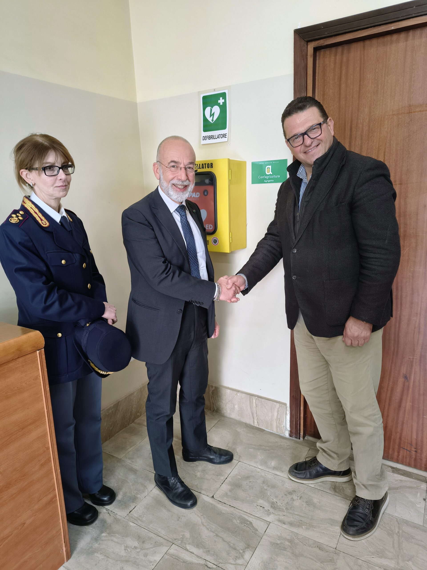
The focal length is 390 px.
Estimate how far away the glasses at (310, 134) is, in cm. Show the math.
Edge pixels: (287, 141), (326, 120)
Physical span ≈ 16.8 cm
Apparent span = √((326 − 287)² + (141 − 120)²) = 44 px
Distance from the camera = focal length × physical span / apparent span = 390 × 16.8 / 44 = 148.9 cm
